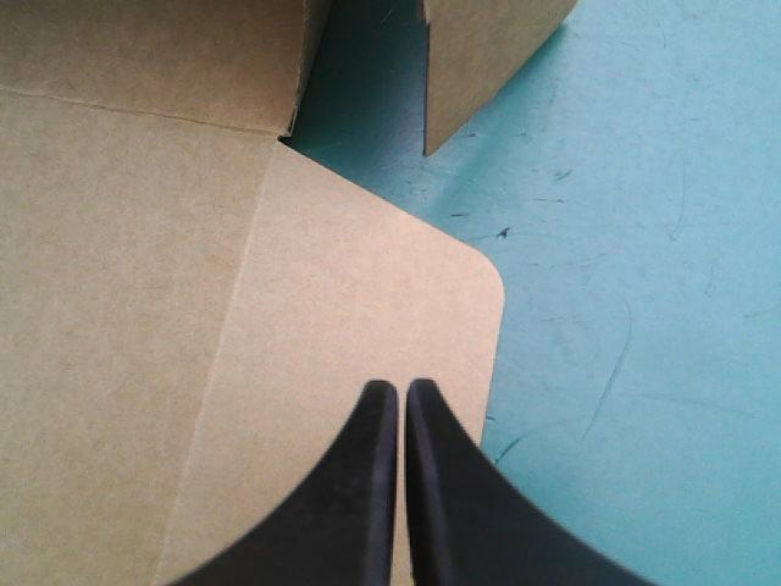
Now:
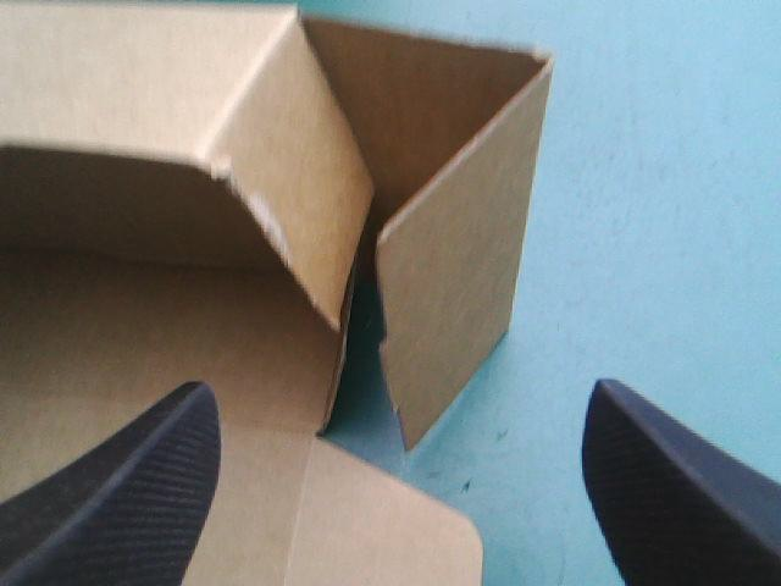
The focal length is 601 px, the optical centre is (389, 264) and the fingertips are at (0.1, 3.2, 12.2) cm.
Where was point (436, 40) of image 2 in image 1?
out of view
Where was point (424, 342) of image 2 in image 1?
out of view
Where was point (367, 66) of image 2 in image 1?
out of view
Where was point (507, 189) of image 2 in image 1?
out of view
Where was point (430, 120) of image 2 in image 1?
out of view
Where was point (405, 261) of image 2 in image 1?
out of view
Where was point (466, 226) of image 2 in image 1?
out of view
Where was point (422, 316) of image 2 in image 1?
out of view
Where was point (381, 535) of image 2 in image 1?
[365, 269]
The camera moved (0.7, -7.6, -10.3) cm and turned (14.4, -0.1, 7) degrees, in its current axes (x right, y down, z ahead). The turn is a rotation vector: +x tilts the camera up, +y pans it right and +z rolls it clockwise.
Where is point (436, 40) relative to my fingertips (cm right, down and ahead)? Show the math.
Same point in image 1: out of view, so can't triangulate
Estimated depth: about 23.3 cm
Right of the camera = (x - centre x) * depth / focal length = (436 - 389) * 23.3 / 601 = 1.8 cm
Down from the camera = (y - centre y) * depth / focal length = (40 - 264) * 23.3 / 601 = -8.7 cm
From the fingertips = (right, down, depth) - fingertips = (1.8, -8.7, 23.3) - (0.1, 3.2, 12.2) = (1.7, -11.9, 11.1) cm
Is that point where the fingertips would close? no
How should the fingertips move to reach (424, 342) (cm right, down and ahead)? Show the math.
Same point in image 1: out of view, so can't triangulate
Estimated depth: about 25.5 cm
Right of the camera = (x - centre x) * depth / focal length = (424 - 389) * 25.5 / 601 = 1.5 cm
Down from the camera = (y - centre y) * depth / focal length = (342 - 264) * 25.5 / 601 = 3.3 cm
From the fingertips = (right, down, depth) - fingertips = (1.5, 3.3, 25.5) - (0.1, 3.2, 12.2) = (1.4, 0.1, 13.3) cm
Is that point where the fingertips would close? no
